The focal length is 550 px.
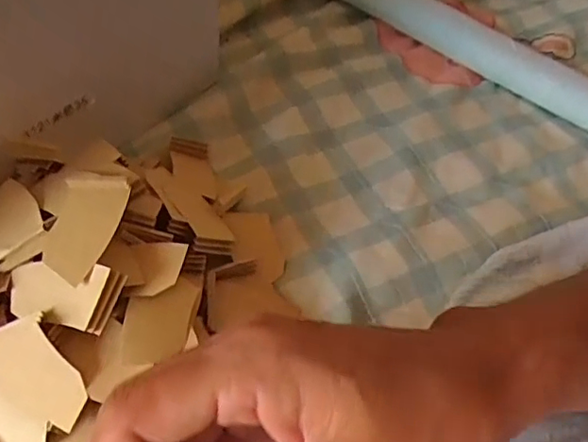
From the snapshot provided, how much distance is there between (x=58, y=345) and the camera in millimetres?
215

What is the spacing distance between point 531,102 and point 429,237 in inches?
5.90

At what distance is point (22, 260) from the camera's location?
0.752ft

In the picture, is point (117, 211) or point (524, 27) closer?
point (117, 211)

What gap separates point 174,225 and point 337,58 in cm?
19.1

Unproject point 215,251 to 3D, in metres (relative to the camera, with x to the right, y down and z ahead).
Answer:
(-0.039, 0.015, 0.271)

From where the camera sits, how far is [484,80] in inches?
15.35

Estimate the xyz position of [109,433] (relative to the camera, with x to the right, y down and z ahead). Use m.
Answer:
(-0.049, 0.057, 0.148)

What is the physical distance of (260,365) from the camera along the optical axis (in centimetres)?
15.3

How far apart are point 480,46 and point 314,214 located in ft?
0.594

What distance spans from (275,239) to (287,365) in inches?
5.52

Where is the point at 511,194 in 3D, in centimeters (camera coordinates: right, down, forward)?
(13.1, -1.6, 32.9)

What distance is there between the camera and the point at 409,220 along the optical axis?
30.9 cm

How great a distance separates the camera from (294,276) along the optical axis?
28.0cm

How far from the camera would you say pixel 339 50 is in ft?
1.283

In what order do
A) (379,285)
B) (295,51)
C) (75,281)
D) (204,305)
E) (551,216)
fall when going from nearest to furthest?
1. (75,281)
2. (204,305)
3. (379,285)
4. (551,216)
5. (295,51)

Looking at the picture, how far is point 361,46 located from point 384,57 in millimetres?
21

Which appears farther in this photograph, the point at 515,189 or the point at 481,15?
the point at 481,15

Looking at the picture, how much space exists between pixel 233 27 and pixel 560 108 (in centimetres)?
23.7

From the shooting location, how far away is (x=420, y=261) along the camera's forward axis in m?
0.292

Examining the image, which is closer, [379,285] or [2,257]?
[2,257]

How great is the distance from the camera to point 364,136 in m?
0.343

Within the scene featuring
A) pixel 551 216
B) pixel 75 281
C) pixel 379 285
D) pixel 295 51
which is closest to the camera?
pixel 75 281
